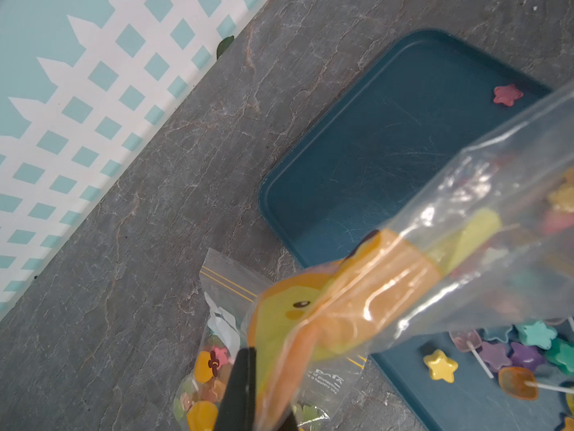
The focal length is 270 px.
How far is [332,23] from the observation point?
14.65 inches

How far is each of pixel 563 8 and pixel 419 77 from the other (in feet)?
0.44

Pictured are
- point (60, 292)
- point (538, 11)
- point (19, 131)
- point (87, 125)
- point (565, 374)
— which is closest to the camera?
point (565, 374)

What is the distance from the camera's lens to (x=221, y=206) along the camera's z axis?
0.36m

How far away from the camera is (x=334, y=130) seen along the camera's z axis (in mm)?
336

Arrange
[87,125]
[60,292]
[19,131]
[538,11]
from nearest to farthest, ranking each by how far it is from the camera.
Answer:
[538,11] < [19,131] < [87,125] < [60,292]

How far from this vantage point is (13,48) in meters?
0.28

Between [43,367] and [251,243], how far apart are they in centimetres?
40.9

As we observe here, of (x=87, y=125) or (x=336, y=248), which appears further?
(x=87, y=125)

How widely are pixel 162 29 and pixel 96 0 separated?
89mm

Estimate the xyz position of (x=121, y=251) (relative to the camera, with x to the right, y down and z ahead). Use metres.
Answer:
(-0.262, 0.053, 0.400)

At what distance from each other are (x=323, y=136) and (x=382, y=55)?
107 millimetres

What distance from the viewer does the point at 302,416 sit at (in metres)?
0.25

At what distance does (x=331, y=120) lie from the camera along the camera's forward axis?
0.34 metres

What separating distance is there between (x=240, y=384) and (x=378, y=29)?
39.8cm

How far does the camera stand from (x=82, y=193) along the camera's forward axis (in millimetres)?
444

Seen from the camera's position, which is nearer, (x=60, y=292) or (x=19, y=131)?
(x=19, y=131)

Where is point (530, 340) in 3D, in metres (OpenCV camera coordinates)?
(0.188, 0.092, 0.239)

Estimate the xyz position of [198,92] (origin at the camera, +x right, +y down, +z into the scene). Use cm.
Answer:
(-14.2, -18.4, 41.6)

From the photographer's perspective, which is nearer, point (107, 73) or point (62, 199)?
point (107, 73)

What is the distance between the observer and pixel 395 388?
0.27 metres

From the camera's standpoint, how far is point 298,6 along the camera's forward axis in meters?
0.39

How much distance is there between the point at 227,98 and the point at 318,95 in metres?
0.14
